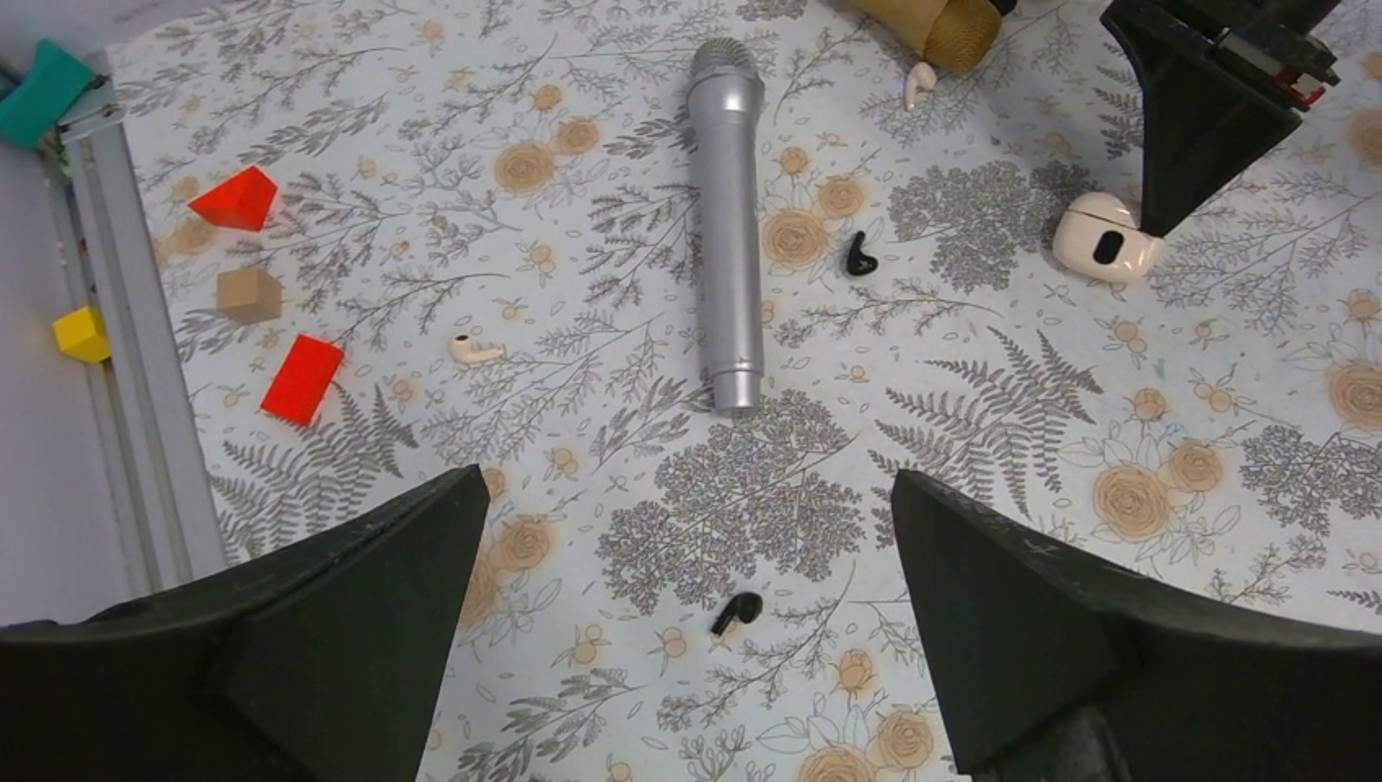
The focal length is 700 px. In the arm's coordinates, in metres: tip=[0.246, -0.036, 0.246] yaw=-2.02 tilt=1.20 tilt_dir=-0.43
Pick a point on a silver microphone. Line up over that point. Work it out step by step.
Silver microphone: pixel (727, 85)
Going straight down, the gripper lands at: (718, 575)
Offset right in the picture: about 0.011 m
Offset up in the picture: about 0.277 m
Picture right, in the arm's axes = (cos(yaw), sin(yaw)) = (cos(-2.02), sin(-2.02)) = (-0.434, -0.901)
Picture up, in the arm's axes = (-sin(yaw), cos(yaw)) = (0.901, -0.434)
Move = offset right * picture right + offset up * picture up = 0.011 * (-0.434, -0.901) + 0.277 * (0.901, -0.434) = (0.245, -0.130) m
Goal = tip + move = (0.246, -0.036) + (0.245, -0.130) = (0.491, -0.166) m
Distance to move = sqrt(0.245^2 + (-0.130)^2) = 0.277 m
Lined up already (within 0.02 m)? 0.277 >= 0.02, so no
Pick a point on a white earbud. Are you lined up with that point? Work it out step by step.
White earbud: pixel (468, 354)
Going straight down, the gripper lands at: (718, 575)
Offset right in the picture: about -0.146 m
Offset up in the picture: about 0.127 m
Picture right, in the arm's axes = (cos(yaw), sin(yaw)) = (cos(-2.02), sin(-2.02)) = (-0.434, -0.901)
Picture up, in the arm's axes = (-sin(yaw), cos(yaw)) = (0.901, -0.434)
Move = offset right * picture right + offset up * picture up = -0.146 * (-0.434, -0.901) + 0.127 * (0.901, -0.434) = (0.178, 0.076) m
Goal = tip + move = (0.246, -0.036) + (0.178, 0.076) = (0.424, 0.040) m
Distance to move = sqrt(0.178^2 + 0.076^2) = 0.194 m
Lined up (within 0.02 m)? 0.194 >= 0.02, so no
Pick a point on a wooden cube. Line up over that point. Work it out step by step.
Wooden cube: pixel (246, 285)
Going straight down, the gripper lands at: (718, 575)
Offset right in the picture: about -0.281 m
Offset up in the picture: about 0.168 m
Picture right, in the arm's axes = (cos(yaw), sin(yaw)) = (cos(-2.02), sin(-2.02)) = (-0.434, -0.901)
Picture up, in the arm's axes = (-sin(yaw), cos(yaw)) = (0.901, -0.434)
Move = offset right * picture right + offset up * picture up = -0.281 * (-0.434, -0.901) + 0.168 * (0.901, -0.434) = (0.273, 0.180) m
Goal = tip + move = (0.246, -0.036) + (0.273, 0.180) = (0.519, 0.144) m
Distance to move = sqrt(0.273^2 + 0.180^2) = 0.327 m
Lined up already (within 0.02 m)? 0.327 >= 0.02, so no
